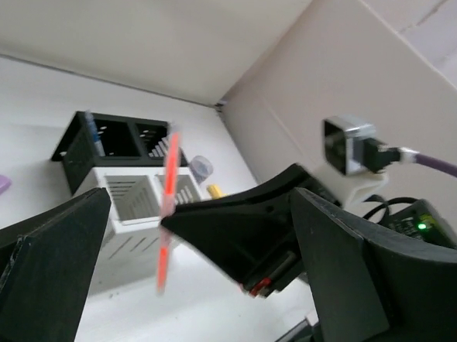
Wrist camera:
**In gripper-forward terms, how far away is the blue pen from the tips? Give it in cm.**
27

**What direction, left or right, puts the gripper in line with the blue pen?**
left

